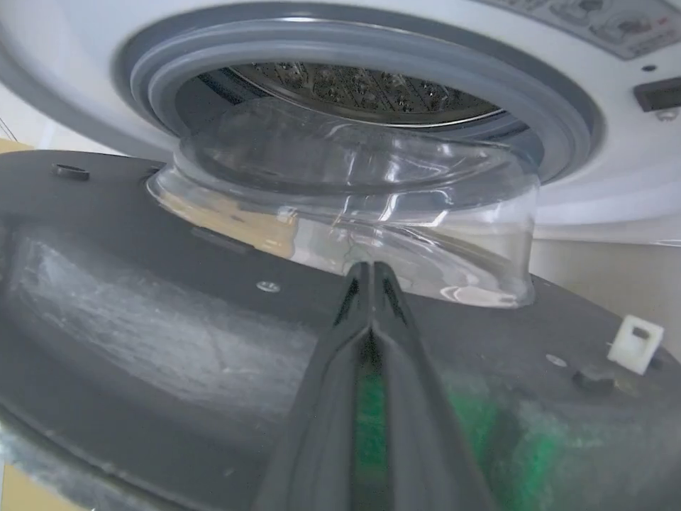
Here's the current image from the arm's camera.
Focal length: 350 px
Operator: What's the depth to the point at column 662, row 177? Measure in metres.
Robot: Maybe 0.234 m.
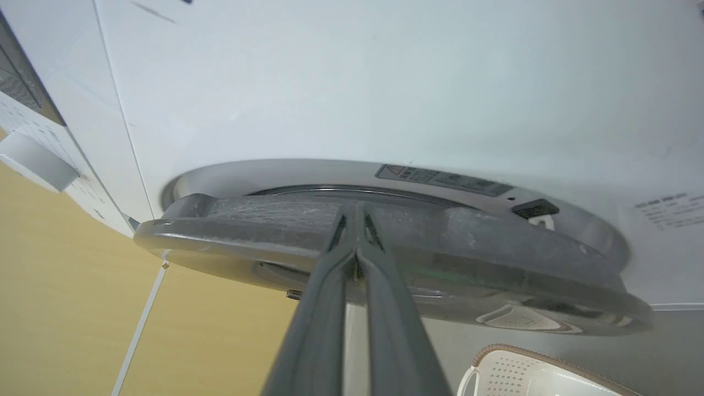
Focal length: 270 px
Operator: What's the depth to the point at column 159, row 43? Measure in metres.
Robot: Maybe 0.100 m.
